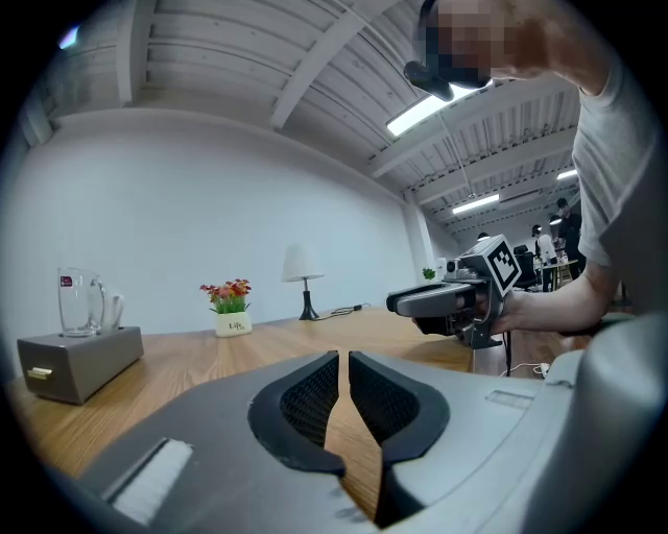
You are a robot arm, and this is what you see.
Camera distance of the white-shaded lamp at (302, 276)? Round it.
About 28 inches.

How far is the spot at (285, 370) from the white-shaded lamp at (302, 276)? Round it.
About 26 inches.

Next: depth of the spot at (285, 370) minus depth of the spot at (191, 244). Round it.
About -33 inches.

